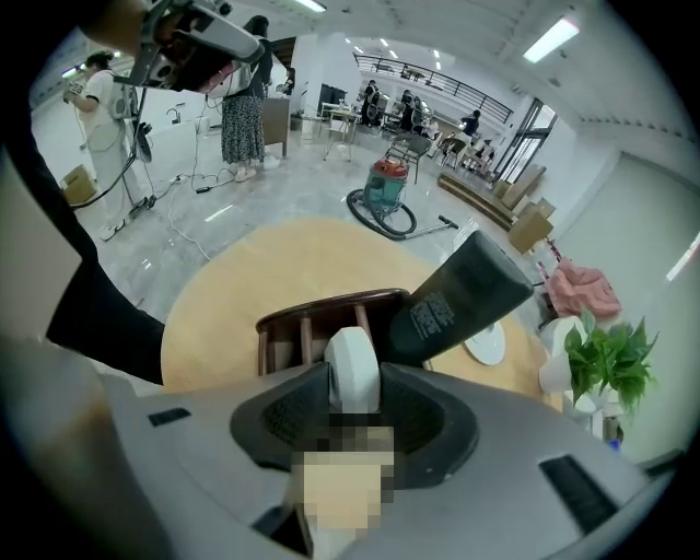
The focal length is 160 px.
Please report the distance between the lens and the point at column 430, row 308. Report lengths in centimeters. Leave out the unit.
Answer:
10.4
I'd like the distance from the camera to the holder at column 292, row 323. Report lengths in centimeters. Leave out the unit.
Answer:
14.9
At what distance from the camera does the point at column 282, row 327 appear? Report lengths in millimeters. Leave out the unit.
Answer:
155
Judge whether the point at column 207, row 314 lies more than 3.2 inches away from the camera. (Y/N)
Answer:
Y
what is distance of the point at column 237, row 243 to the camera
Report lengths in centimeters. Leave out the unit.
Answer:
28.4
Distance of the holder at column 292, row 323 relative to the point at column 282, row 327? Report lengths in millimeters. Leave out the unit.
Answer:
16
